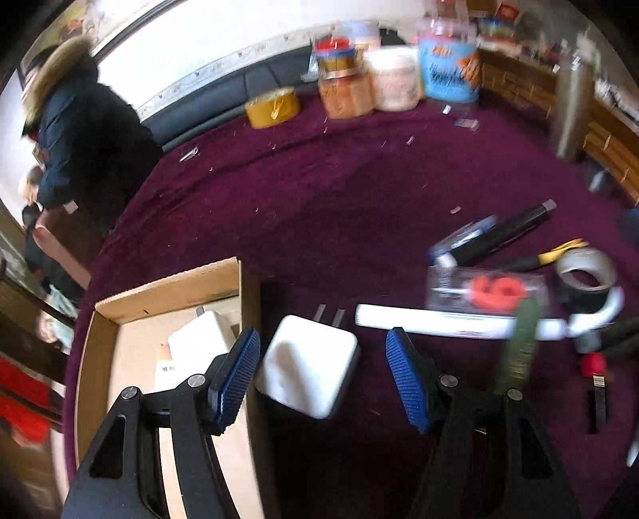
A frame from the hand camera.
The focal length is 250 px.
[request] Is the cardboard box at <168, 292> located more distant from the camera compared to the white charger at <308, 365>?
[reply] yes
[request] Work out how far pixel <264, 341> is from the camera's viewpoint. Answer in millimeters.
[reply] 160
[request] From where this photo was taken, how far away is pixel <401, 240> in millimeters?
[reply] 182
